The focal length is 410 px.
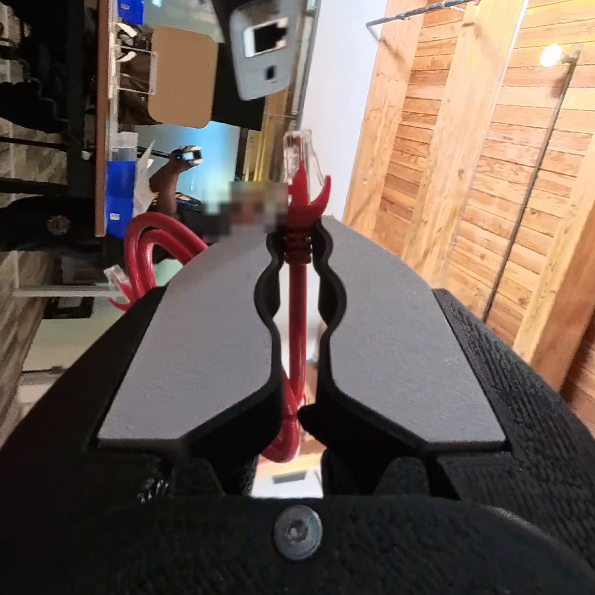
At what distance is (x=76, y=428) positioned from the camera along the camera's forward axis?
7.0 centimetres

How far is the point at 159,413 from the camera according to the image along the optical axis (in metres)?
0.071

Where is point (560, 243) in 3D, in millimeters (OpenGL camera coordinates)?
(1399, 308, -2157)

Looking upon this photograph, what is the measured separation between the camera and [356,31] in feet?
11.673

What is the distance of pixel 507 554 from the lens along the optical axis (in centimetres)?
5.2

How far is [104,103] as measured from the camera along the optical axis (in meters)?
1.410

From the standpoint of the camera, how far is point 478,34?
2.639m

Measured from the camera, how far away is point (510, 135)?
281.4cm

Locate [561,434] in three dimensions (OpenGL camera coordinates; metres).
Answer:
(0.042, -0.021, -0.068)

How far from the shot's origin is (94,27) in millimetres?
1423

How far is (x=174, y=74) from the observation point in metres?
1.454

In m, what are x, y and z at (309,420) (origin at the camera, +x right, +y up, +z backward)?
(0.003, -0.027, -0.102)
